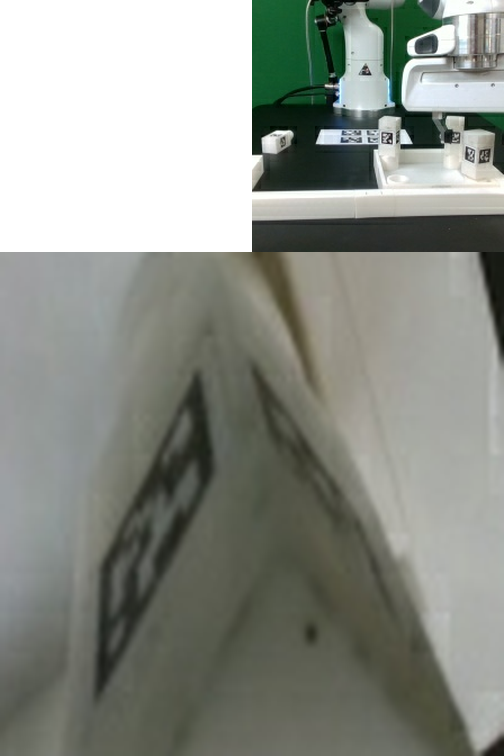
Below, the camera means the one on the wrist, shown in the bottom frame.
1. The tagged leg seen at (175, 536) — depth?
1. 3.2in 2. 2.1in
1
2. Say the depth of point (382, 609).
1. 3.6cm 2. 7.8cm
2
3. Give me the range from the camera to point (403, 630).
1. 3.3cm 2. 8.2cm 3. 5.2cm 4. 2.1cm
2
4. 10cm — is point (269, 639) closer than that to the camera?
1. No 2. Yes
2
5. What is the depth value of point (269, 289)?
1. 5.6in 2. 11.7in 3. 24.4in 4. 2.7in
1
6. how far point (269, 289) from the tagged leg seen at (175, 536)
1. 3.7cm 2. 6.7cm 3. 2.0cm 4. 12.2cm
2
